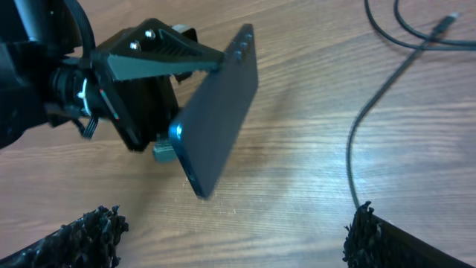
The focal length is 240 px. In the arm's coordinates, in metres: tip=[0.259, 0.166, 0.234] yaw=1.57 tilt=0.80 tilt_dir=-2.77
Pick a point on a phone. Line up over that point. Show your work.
Phone: at (205, 126)
Going straight down, the gripper lands at: (303, 212)
Gap right in the image ≈ -0.038 m
Gap up in the image ≈ 0.057 m
Image right, in the arm's axes = (cos(yaw), sin(yaw)) = (cos(1.57), sin(1.57)) = (0.001, 1.000)
Image up, in the arm's axes = (-sin(yaw), cos(yaw)) = (-1.000, 0.001)
Move = gap right × image right + gap up × image up = -0.038 × (0.001, 1.000) + 0.057 × (-1.000, 0.001) = (-0.057, -0.038) m
New position = tip + move = (0.259, 0.166) + (-0.057, -0.038) = (0.202, 0.128) m
Length of the move = √((-0.057)² + (-0.038)²) = 0.069 m
Already lined up (within 0.02 m)? 0.069 ≥ 0.02, so no
